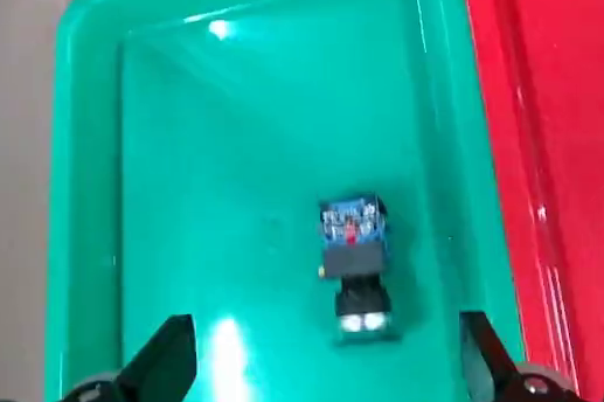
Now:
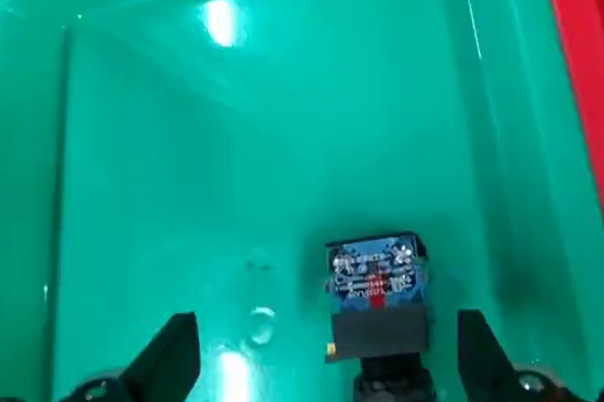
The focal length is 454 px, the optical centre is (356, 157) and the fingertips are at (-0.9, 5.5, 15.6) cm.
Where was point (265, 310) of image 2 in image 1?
[277, 247]
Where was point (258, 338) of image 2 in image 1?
[273, 266]
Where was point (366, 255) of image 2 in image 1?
[344, 210]
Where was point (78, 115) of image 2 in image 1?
[132, 109]
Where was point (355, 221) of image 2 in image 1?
[338, 183]
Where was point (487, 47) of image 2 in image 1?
[432, 64]
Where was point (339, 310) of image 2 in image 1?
[327, 247]
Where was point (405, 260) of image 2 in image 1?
[370, 213]
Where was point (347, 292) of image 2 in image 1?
[332, 235]
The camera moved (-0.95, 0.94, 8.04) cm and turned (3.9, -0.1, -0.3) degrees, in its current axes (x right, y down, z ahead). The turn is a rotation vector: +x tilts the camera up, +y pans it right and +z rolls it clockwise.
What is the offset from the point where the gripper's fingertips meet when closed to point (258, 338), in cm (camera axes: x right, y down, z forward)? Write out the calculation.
Same point in image 1: (273, 266)
Lens distortion: small
With the camera's turn undone = (273, 266) rotated by (-3.9, 0.1, 0.3) degrees = (272, 299)
Shift in y = 299 - 338 = -39 px
Pixels from centre = 299 - 157 = 142 px
Depth = (focal length * move down - pixels from centre * move ahead) / shift = (454 * 0.94 - 142 * 8.04) / (-39) = (426.76 - 1141.68) / (-39) = -714.92 / (-39) = 18.3 cm
Right of the camera = (x - centre x) * depth / focal length = (258 - 356) * 18.3 / 454 = -4.0 cm
Down from the camera = (y - centre y) * depth / focal length = (338 - 157) * 18.3 / 454 = 7.3 cm
Offset = (right, down, depth) - fingertips = (-4.0, 7.3, 18.3) - (-0.9, 5.5, 15.6) = (-3.1, 1.8, 2.7) cm
Would the fingertips close on that exact spot? no
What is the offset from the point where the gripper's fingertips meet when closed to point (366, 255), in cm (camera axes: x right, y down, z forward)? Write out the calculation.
Same point in image 1: (344, 210)
Lens distortion: small
With the camera's turn undone = (344, 210) rotated by (-3.9, 0.1, 0.3) degrees = (344, 242)
Shift in x = 344 - 366 = -22 px
Pixels from centre = 344 - 356 = -12 px
Depth = (focal length * move right - pixels from centre * move ahead) / shift = (454 * (-0.95) - (-12) * 8.04) / (-22) = (-431.3 - (-96.48)) / (-22) = -334.82 / (-22) = 15.2 cm
Right of the camera = (x - centre x) * depth / focal length = (366 - 356) * 15.2 / 454 = 0.3 cm
Down from the camera = (y - centre y) * depth / focal length = (255 - 157) * 15.2 / 454 = 3.3 cm
Offset = (right, down, depth) - fingertips = (0.3, 3.3, 15.2) - (-0.9, 5.5, 15.6) = (1.2, -2.2, -0.4) cm
Would the fingertips close on that exact spot? no
